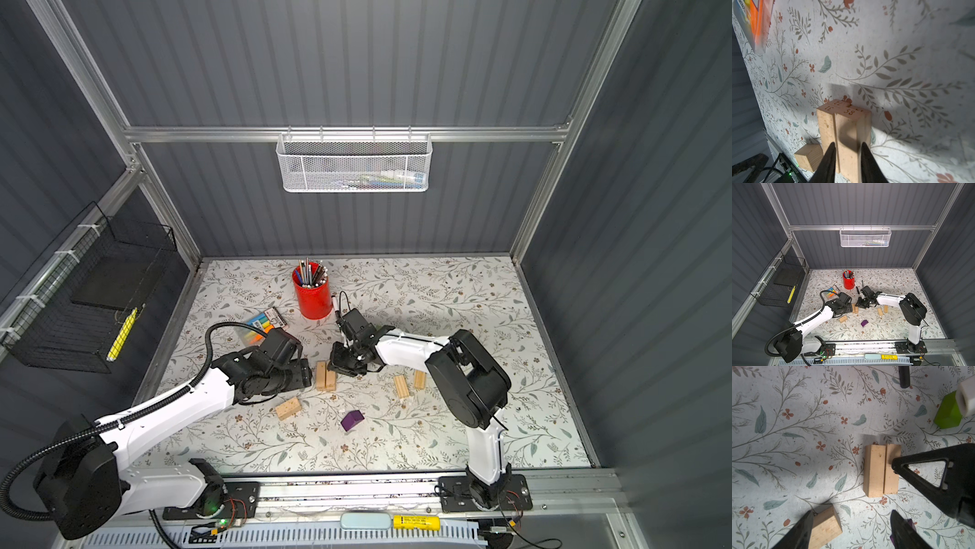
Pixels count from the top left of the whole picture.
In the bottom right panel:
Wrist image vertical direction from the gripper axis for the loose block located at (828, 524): down
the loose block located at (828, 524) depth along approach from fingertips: 28 mm
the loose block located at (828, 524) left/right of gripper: left
